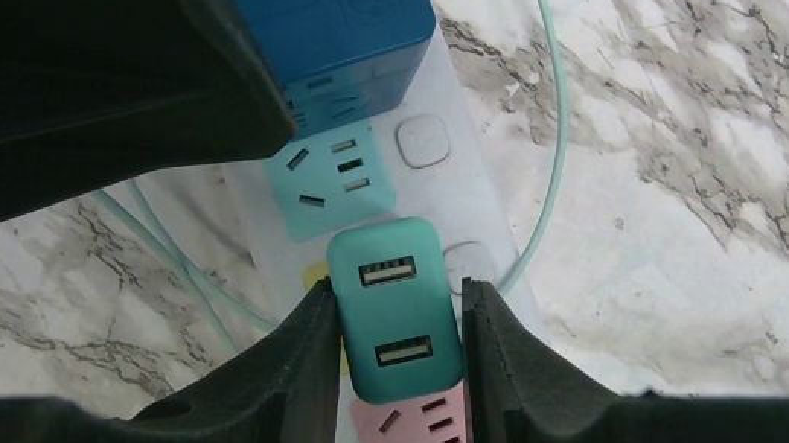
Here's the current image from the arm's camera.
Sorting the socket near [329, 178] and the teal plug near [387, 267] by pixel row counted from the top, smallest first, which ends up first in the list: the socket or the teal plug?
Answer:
The socket.
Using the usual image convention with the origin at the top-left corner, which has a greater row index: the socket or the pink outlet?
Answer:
The pink outlet.
